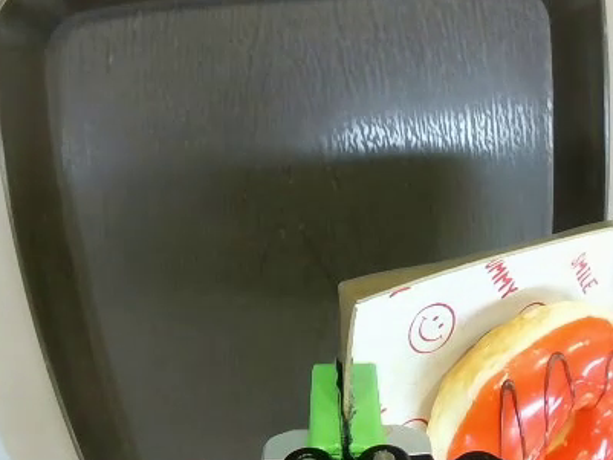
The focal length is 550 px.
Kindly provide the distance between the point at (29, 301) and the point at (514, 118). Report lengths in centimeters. roughly 25.7 centimeters
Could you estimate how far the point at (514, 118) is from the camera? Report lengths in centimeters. roughly 26.3 centimeters
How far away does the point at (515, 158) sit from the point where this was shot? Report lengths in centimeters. roughly 26.8 centimeters
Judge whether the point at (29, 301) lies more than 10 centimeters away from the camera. yes
